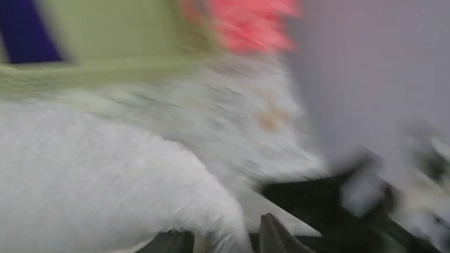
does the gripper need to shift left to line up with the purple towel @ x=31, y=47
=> Yes.
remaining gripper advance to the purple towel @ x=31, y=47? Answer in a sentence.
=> The approach-axis offset between the TCP and the purple towel @ x=31, y=47 is 273 millimeters.
